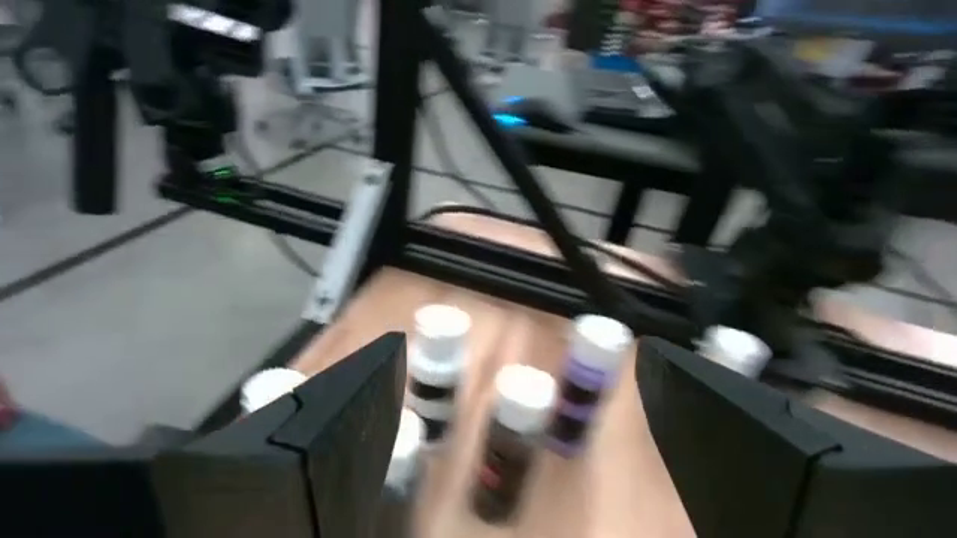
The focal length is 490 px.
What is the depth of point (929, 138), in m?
0.290
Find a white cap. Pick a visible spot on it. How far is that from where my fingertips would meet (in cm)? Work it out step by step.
Where the fingertips would meet: pixel (526, 354), depth ≈ 10.9 cm
White cap: pixel (527, 387), depth ≈ 24.1 cm
Ahead = object depth - fingertip depth = 24.1 - 10.9 = 13.2 cm
Right of the fingertips ≈ 1.3 cm
Down from the fingertips ≈ 3.9 cm
Straight-line distance = sqrt(ahead^2 + right^2 + down^2) = sqrt(13.2^2 + 1.3^2 + 3.9^2) = 13.8 cm
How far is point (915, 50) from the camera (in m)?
0.749
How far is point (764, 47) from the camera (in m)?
0.455
